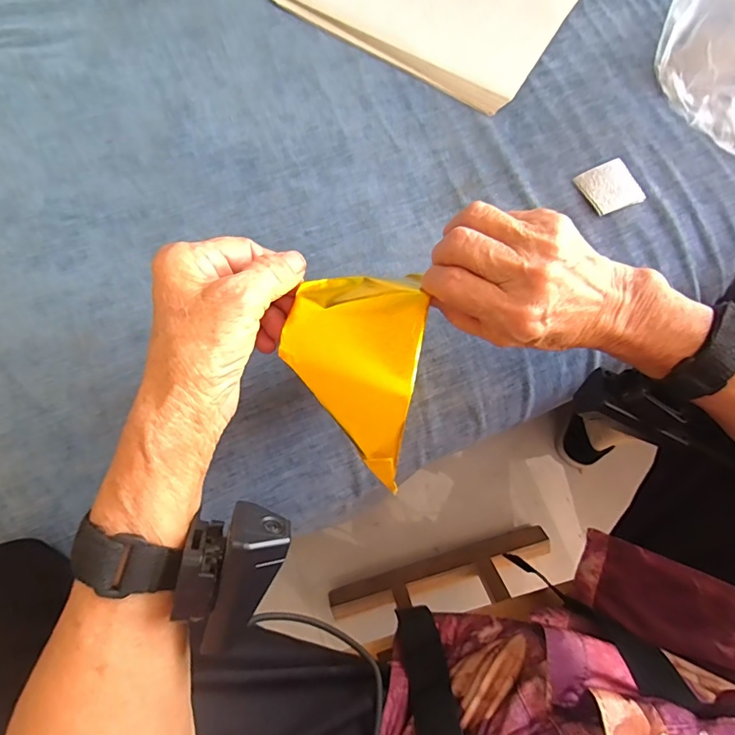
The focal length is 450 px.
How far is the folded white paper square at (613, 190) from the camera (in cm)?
37.2
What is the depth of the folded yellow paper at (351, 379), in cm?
25.9
